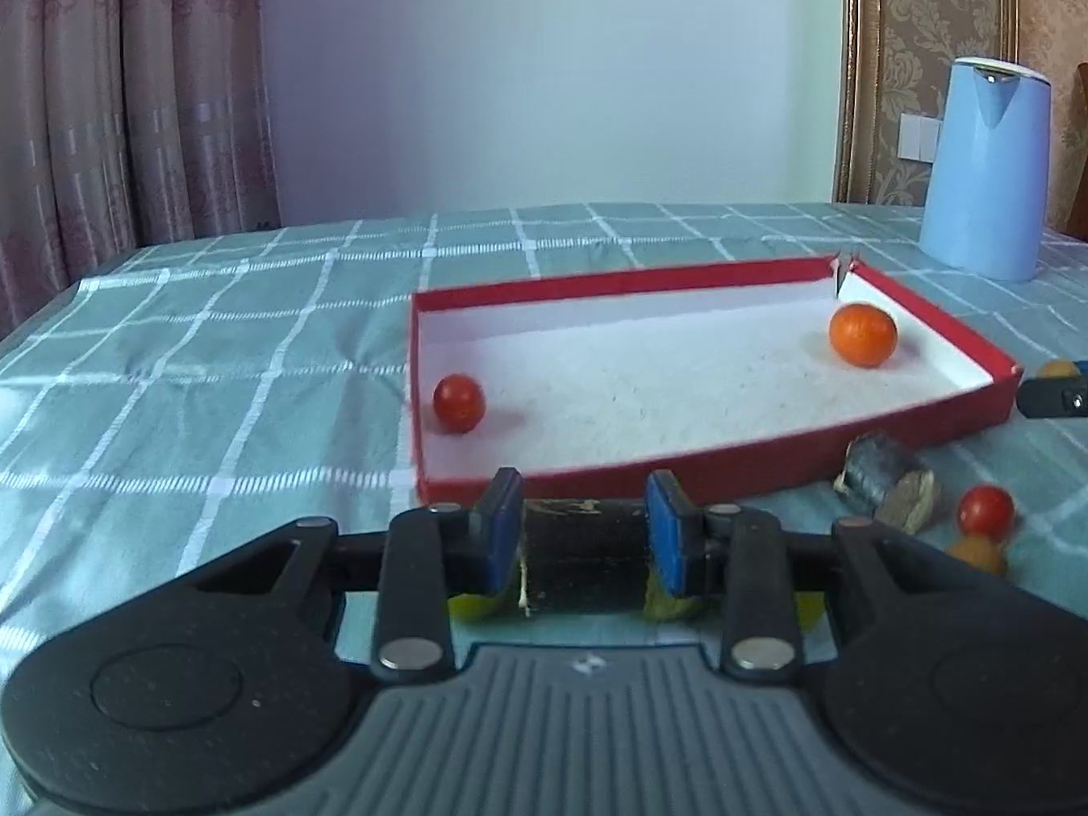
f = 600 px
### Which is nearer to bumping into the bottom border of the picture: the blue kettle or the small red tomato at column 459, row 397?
the small red tomato

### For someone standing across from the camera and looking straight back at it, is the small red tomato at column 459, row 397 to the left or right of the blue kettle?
right

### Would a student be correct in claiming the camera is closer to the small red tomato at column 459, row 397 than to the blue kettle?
yes

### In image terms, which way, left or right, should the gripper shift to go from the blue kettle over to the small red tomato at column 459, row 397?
left

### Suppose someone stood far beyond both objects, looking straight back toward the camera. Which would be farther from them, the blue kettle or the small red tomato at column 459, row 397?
the small red tomato

